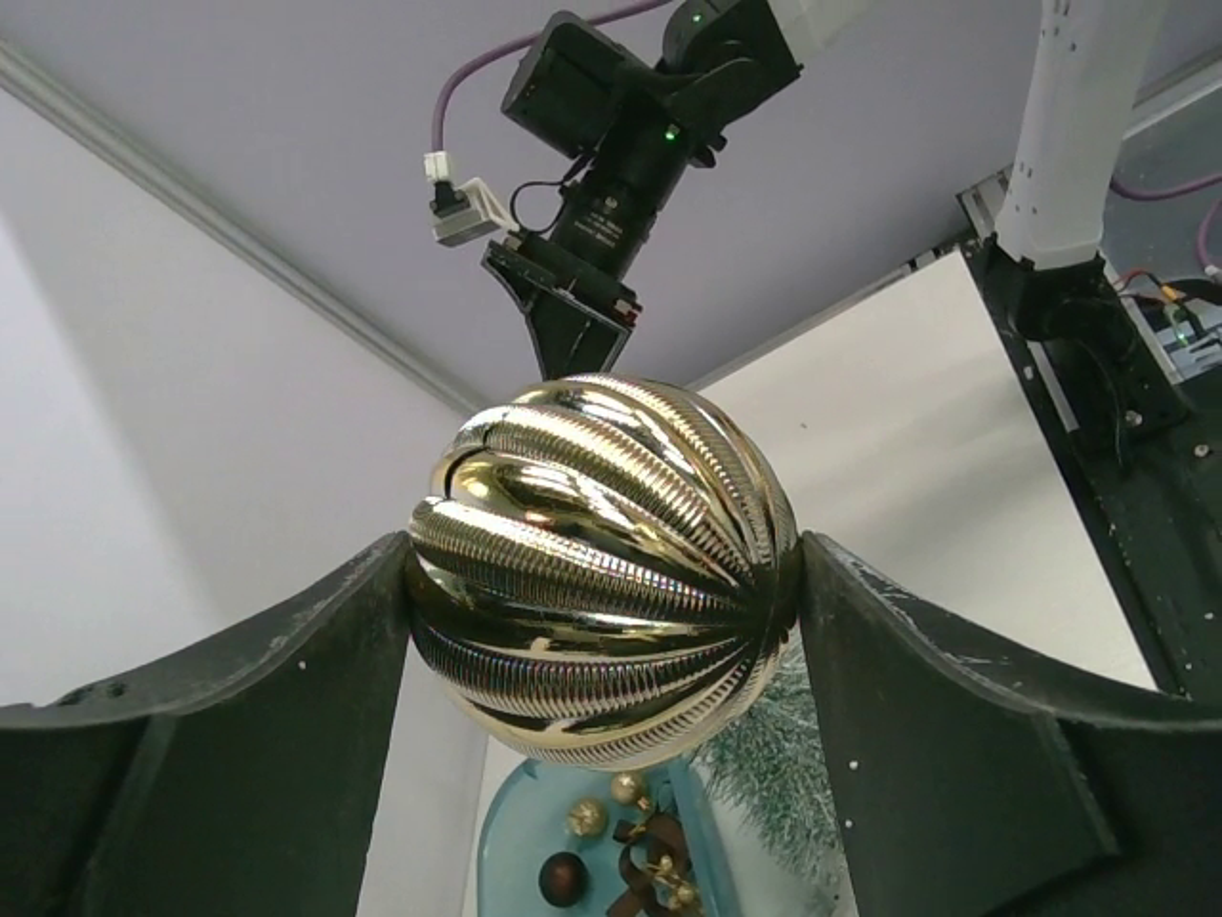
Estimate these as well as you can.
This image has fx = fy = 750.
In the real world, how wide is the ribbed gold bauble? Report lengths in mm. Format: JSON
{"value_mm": 70}
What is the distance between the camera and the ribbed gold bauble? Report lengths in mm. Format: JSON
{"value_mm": 121}
